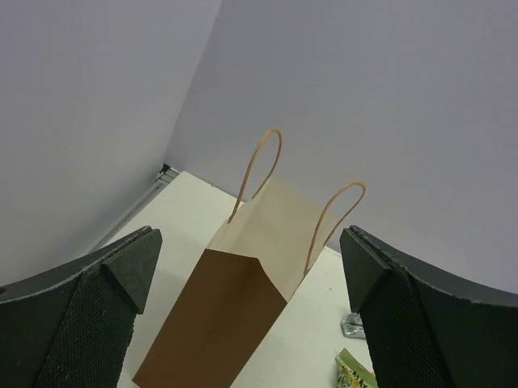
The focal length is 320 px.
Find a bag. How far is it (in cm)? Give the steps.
Location: (252, 267)
Edges: (202, 254), (285, 305)
Size in the image = sqrt((285 - 202)^2 + (305 - 254)^2) = 97 px
Actual size: about 8.7 cm
Distance from the camera = focal length * actual size / size in the image = 320 * 8.7 / 97 = 28.7 cm
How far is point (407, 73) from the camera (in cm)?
65.2
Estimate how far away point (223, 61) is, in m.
0.713
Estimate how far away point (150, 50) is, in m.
0.487
